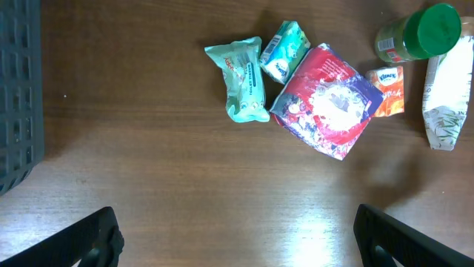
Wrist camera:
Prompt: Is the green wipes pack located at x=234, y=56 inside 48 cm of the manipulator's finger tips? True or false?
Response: true

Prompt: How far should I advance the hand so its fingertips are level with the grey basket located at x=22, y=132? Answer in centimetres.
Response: 18.8 cm

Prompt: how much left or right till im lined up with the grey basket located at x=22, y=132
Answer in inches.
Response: 10.2 in to the left

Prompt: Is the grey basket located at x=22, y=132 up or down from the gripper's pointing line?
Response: down

